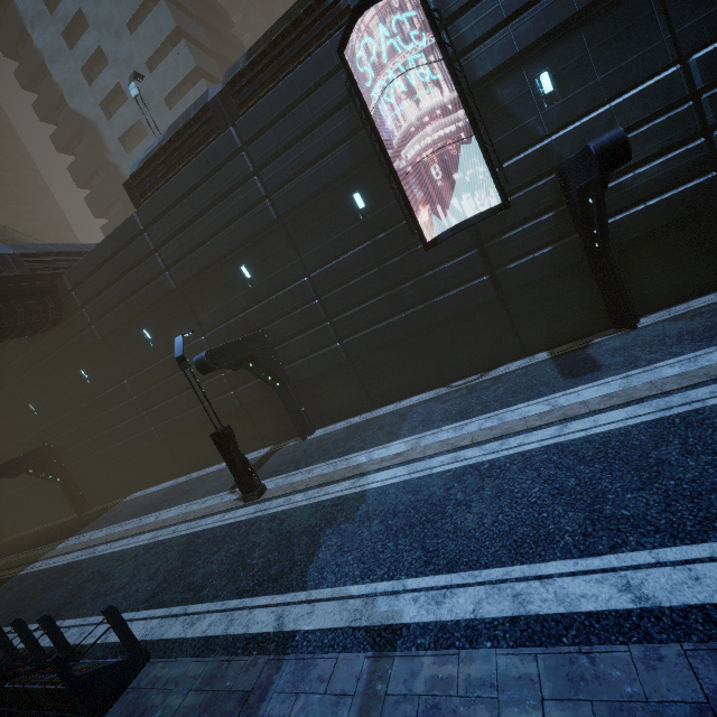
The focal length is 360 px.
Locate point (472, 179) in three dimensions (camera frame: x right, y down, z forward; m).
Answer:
(3.64, -5.71, 11.46)

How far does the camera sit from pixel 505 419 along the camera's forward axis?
877 cm

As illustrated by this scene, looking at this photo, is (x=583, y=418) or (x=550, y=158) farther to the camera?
(x=550, y=158)

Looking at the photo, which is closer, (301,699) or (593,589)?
(593,589)

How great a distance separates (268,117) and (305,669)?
589 inches

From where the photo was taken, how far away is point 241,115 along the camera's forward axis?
13.2 metres

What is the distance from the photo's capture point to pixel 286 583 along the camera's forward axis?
21.9 feet

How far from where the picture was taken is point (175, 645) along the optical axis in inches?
254

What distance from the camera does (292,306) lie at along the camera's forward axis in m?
14.3

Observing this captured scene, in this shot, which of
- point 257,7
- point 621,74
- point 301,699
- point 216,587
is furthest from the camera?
point 257,7

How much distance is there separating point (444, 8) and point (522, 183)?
17.4ft

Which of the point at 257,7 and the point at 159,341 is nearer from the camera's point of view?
the point at 159,341

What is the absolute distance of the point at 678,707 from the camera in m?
2.88

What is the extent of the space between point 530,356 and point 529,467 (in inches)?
253

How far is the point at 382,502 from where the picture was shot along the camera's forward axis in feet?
25.5

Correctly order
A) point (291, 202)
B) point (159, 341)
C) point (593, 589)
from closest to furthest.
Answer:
point (593, 589) → point (291, 202) → point (159, 341)

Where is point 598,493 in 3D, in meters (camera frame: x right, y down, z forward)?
(3.55, 1.99, 5.29)

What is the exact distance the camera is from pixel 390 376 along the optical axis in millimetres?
14055

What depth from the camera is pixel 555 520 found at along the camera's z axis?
205 inches

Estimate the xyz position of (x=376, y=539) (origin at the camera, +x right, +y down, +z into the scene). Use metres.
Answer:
(0.34, 3.37, 6.67)

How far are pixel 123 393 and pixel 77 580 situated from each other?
31.1 ft

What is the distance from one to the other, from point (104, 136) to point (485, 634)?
4257cm

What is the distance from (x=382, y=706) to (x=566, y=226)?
11.8 m
